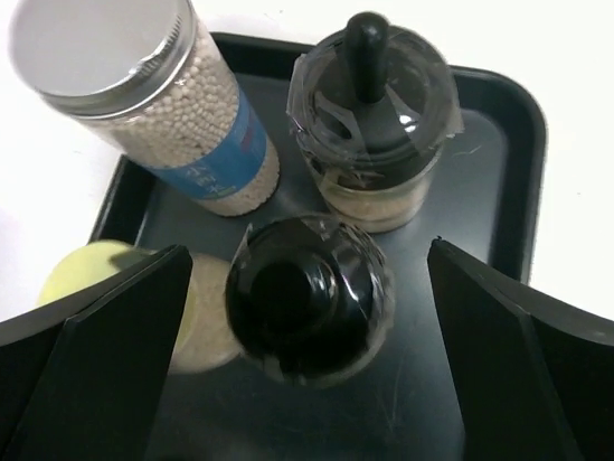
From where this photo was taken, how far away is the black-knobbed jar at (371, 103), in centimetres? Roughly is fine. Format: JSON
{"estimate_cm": 16}
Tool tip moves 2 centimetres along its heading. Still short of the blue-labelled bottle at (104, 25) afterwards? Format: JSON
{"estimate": true}
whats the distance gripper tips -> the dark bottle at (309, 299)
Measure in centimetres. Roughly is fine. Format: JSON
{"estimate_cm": 2}
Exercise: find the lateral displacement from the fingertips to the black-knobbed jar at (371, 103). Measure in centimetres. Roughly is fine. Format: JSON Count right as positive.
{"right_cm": 2}
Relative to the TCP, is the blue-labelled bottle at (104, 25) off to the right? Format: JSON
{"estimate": false}
